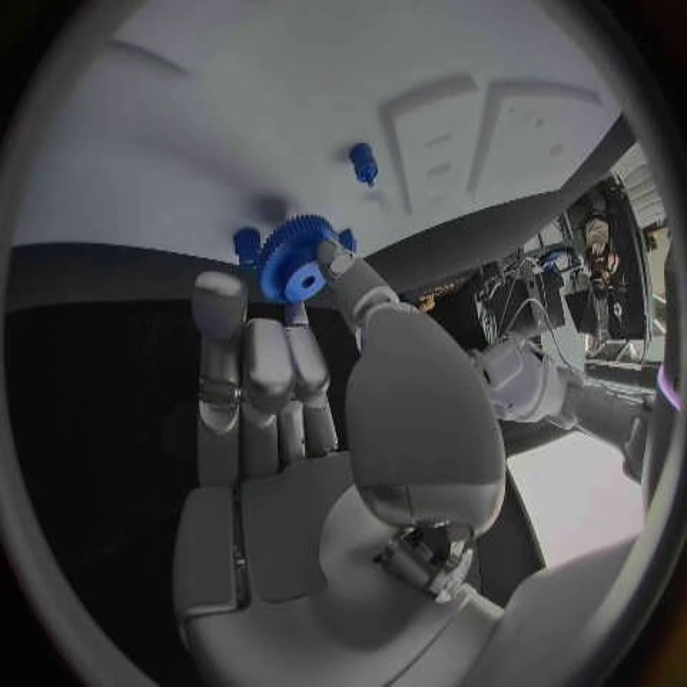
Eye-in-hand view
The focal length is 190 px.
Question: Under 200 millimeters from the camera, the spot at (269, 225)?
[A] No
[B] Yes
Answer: [B] Yes

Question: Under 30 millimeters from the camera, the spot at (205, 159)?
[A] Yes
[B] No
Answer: [B] No

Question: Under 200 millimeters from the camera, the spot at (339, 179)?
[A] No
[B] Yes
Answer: [B] Yes

